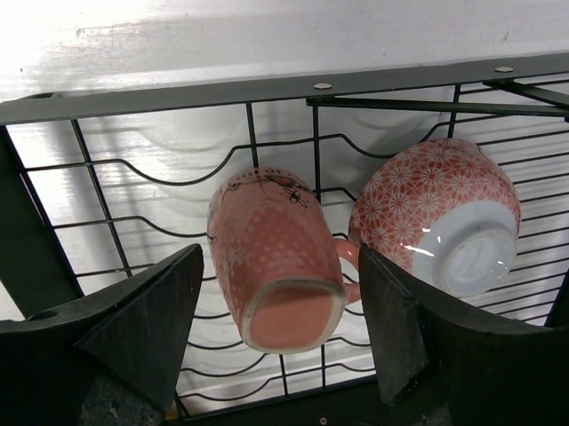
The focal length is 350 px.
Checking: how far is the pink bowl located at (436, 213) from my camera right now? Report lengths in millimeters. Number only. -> 190
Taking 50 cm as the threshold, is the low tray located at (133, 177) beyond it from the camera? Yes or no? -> No.
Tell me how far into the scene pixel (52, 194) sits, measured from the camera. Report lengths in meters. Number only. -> 0.200
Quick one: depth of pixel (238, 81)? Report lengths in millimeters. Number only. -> 203
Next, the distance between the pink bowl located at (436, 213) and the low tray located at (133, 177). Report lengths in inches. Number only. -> 6.8
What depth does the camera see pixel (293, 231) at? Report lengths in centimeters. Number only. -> 15.2
